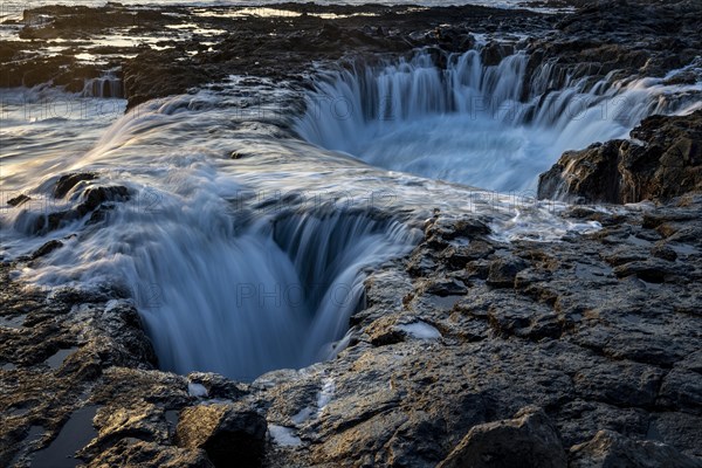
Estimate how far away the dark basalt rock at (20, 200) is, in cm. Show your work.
Edge pixels: (7, 205), (28, 196)
Real size ≈ 29.9 cm
Size in pixels = √((28 − 7)² + (205 − 196)²) = 23 px
Focal length ≈ 730 px
Depth = focal length × real size / size in pixels = 730 × 29.9 / 23 = 949.0 cm
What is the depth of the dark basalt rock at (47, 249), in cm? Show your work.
Edge pixels: (31, 257), (61, 241)
Real size ≈ 36.1 cm
Size in pixels = √((61 − 31)² + (257 − 241)²) = 34 px
Depth = focal length × real size / size in pixels = 730 × 36.1 / 34 = 775.1 cm
